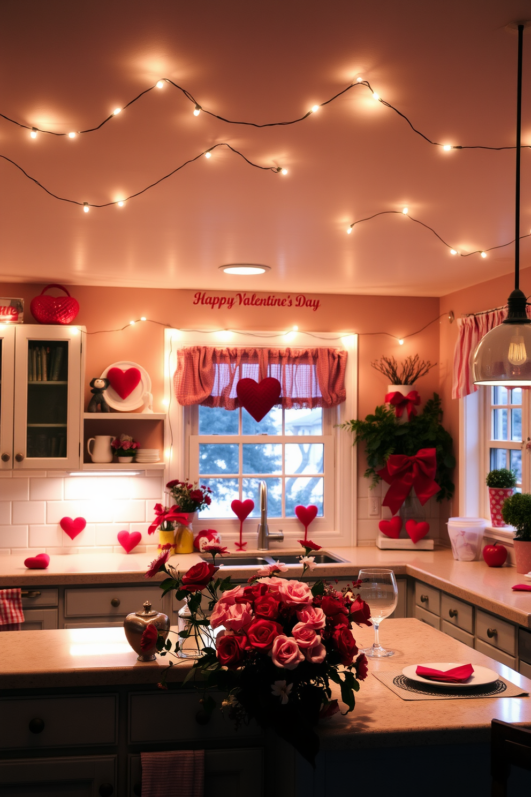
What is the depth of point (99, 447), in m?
4.10
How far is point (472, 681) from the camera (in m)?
1.87
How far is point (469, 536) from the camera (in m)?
3.93
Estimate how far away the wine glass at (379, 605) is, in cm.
185.7
